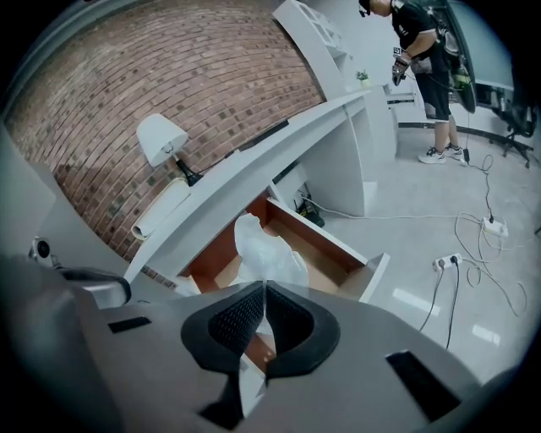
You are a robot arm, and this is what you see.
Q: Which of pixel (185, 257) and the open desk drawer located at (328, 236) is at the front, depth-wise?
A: pixel (185, 257)
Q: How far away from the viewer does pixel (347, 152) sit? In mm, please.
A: about 572 mm
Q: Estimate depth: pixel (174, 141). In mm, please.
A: about 415 mm
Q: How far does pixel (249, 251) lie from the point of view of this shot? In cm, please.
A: about 11.6 cm
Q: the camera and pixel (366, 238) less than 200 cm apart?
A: yes
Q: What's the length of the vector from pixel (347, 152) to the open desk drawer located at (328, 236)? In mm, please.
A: about 568 mm
